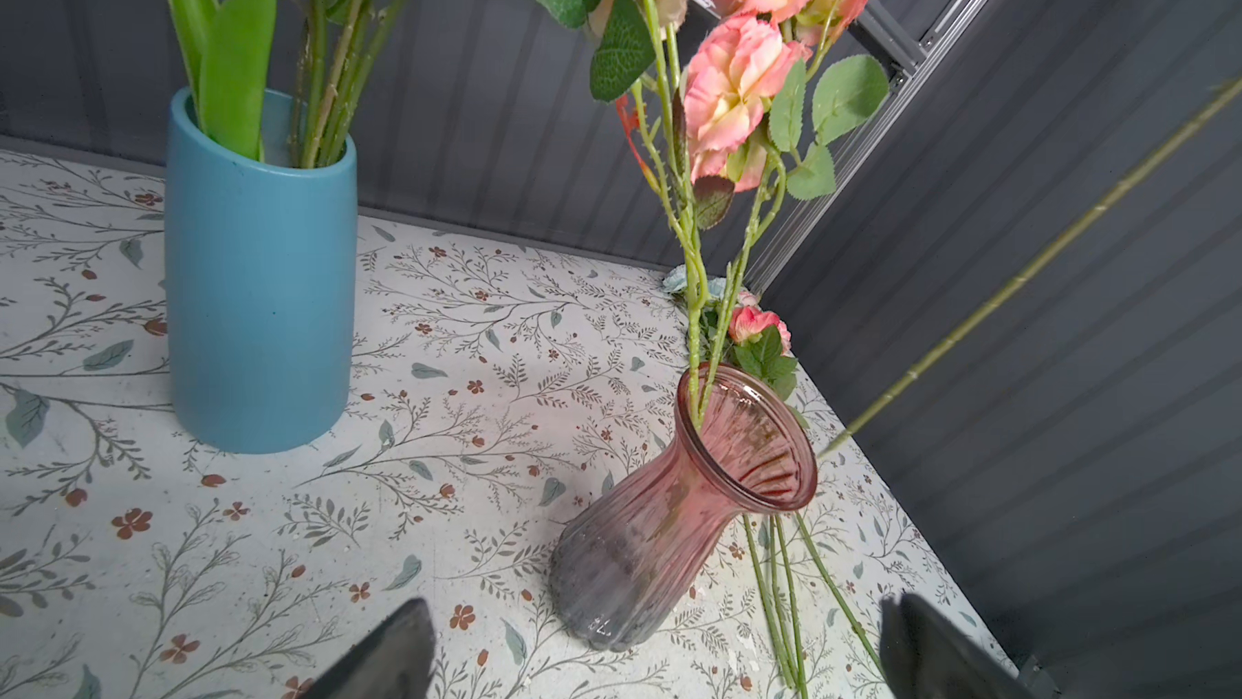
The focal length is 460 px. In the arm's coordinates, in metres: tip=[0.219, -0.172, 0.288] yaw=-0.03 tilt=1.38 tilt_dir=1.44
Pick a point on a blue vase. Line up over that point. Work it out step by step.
Blue vase: pixel (258, 223)
Going straight down, the gripper lands: below the picture
Gap right in the picture: about -0.171 m
Gap up in the picture: about 0.174 m
Picture right, in the arm's axes = (cos(yaw), sin(yaw)) = (cos(-0.03), sin(-0.03)) = (1.000, -0.030)
Picture up, in the arm's axes = (-sin(yaw), cos(yaw)) = (0.030, 1.000)
Move = gap right * picture right + gap up * picture up = -0.171 * (1.000, -0.030) + 0.174 * (0.030, 1.000) = (-0.166, 0.179) m
Target = tip + move = (0.219, -0.172) + (-0.166, 0.179) = (0.053, 0.007) m
Length of the move = sqrt((-0.166)^2 + 0.179^2) = 0.244 m
Lined up already (within 0.02 m)? 0.244 >= 0.02, so no
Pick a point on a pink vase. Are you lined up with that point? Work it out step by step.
Pink vase: pixel (635, 547)
Going straight down, the gripper lands: below the picture
Gap right in the picture: about 0.073 m
Gap up in the picture: about 0.119 m
Picture right, in the arm's axes = (cos(yaw), sin(yaw)) = (cos(-0.03), sin(-0.03)) = (1.000, -0.030)
Picture up, in the arm's axes = (-sin(yaw), cos(yaw)) = (0.030, 1.000)
Move = gap right * picture right + gap up * picture up = 0.073 * (1.000, -0.030) + 0.119 * (0.030, 1.000) = (0.077, 0.117) m
Target = tip + move = (0.219, -0.172) + (0.077, 0.117) = (0.296, -0.055) m
Length of the move = sqrt(0.077^2 + 0.117^2) = 0.140 m
Lined up (within 0.02 m)? 0.140 >= 0.02, so no
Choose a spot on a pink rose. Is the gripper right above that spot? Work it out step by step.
Pink rose: pixel (740, 66)
Going straight down, the gripper lands: below the picture
Gap right in the picture: about 0.003 m
Gap up in the picture: about 0.195 m
Picture right, in the arm's axes = (cos(yaw), sin(yaw)) = (cos(-0.03), sin(-0.03)) = (1.000, -0.030)
Picture up, in the arm's axes = (-sin(yaw), cos(yaw)) = (0.030, 1.000)
Move = gap right * picture right + gap up * picture up = 0.003 * (1.000, -0.030) + 0.195 * (0.030, 1.000) = (0.009, 0.195) m
Target = tip + move = (0.219, -0.172) + (0.009, 0.195) = (0.228, 0.023) m
Length of the move = sqrt(0.009^2 + 0.195^2) = 0.195 m
Lined up (within 0.02 m)? 0.195 >= 0.02, so no
